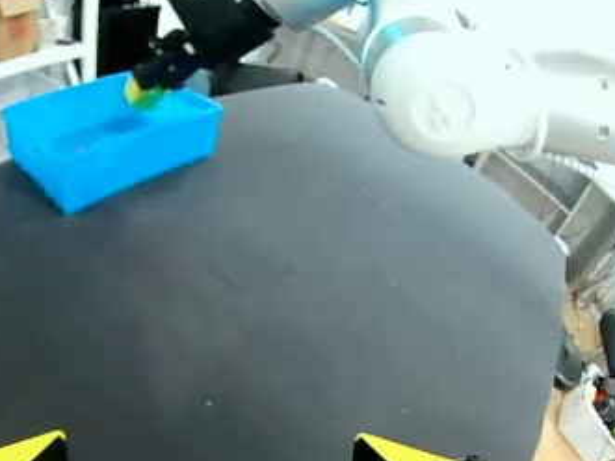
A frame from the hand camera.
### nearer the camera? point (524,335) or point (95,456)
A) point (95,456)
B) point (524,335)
A

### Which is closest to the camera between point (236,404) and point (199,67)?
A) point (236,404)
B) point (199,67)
A

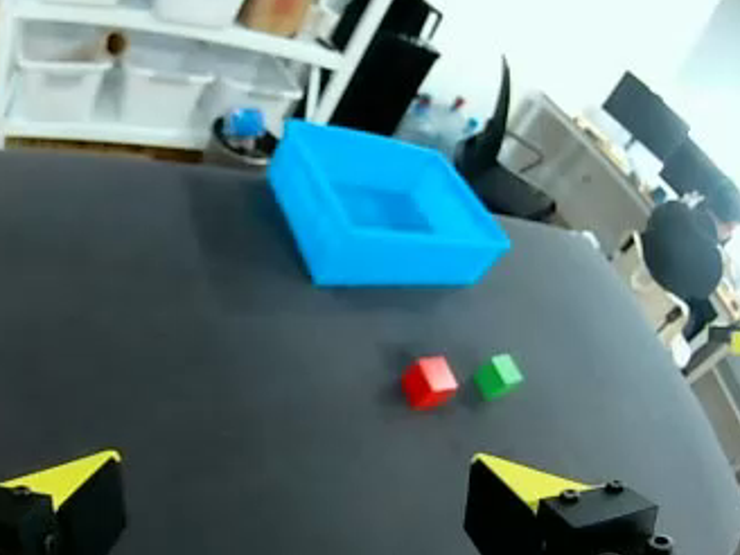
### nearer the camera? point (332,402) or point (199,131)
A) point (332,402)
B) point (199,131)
A

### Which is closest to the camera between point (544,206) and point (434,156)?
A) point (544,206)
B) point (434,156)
B

